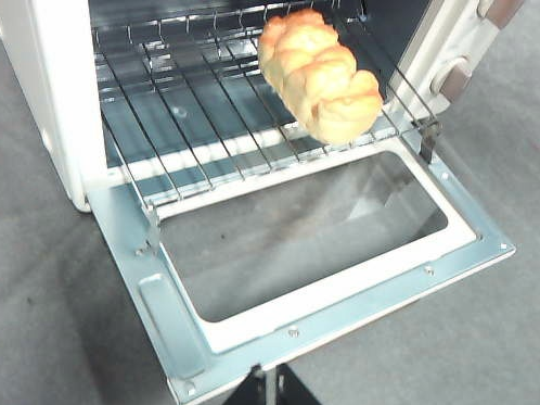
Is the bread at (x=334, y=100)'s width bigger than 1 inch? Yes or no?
yes
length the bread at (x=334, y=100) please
In the real world, the longest dimension of the bread at (x=334, y=100) is about 4.4 inches.
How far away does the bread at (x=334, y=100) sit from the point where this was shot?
The bread at (x=334, y=100) is at a depth of 13.5 inches.
